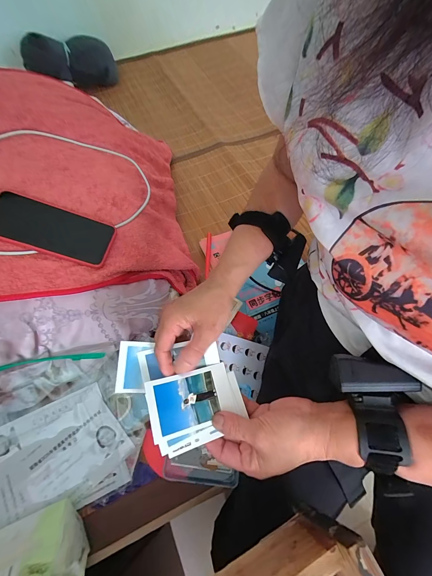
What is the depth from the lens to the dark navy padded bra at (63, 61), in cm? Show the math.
Edges: (22, 59), (116, 65)
Real size across the line of sight ≈ 35.6 cm
Size in pixels = √((116 - 22)² + (65 - 59)²) = 94 px
Focal length ≈ 260 px
Distance = focal length × real size / size in pixels = 260 × 35.6 / 94 = 98.5 cm
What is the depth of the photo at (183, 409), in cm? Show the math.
Edges: (149, 415), (230, 393)
Real size across the line of sight ≈ 8.6 cm
Size in pixels = √((230 - 149)² + (415 - 393)²) = 84 px
Distance = focal length × real size / size in pixels = 260 × 8.6 / 84 = 26.6 cm
